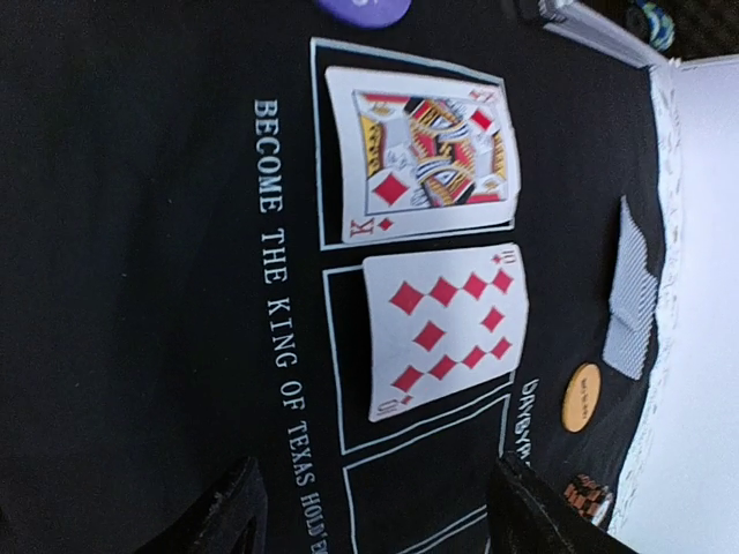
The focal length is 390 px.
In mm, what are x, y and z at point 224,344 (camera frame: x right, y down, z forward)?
(-43, 21, 109)

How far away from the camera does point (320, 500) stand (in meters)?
0.134

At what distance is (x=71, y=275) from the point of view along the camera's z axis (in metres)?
0.083

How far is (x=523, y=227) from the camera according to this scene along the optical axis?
17.7cm

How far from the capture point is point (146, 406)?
98 mm

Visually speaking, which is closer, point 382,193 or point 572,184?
point 382,193

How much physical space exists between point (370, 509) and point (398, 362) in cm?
7.0

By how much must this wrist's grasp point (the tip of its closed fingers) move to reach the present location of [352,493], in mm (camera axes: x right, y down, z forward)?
(-9, 35, 48)

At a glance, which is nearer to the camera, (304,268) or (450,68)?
(304,268)

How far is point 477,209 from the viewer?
154 mm

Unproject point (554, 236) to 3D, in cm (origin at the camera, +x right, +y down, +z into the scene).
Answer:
(9.7, -2.1, 19.3)

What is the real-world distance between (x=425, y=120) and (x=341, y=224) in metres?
0.051

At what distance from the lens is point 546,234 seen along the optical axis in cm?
18.9

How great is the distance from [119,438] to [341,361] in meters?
0.077

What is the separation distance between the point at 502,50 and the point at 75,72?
173 mm

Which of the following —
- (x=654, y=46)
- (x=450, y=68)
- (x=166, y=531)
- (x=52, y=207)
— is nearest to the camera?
(x=166, y=531)

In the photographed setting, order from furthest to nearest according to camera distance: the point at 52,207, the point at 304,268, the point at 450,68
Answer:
the point at 450,68, the point at 304,268, the point at 52,207

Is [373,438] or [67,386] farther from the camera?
[373,438]

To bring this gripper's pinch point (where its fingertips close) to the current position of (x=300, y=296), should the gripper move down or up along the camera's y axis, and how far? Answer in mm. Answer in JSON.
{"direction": "up", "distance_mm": 46}

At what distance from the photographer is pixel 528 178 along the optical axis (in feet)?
0.575

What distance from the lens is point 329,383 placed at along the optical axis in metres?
0.130

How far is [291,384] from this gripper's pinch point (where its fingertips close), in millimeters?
43

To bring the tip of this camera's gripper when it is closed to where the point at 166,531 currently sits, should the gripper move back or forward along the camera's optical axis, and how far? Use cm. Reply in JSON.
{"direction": "back", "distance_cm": 3.7}

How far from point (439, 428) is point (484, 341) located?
0.043 metres

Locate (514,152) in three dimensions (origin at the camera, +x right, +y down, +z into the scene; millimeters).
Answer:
(63, -54, 161)

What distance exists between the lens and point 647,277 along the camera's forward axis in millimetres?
258

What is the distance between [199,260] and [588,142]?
22.3cm
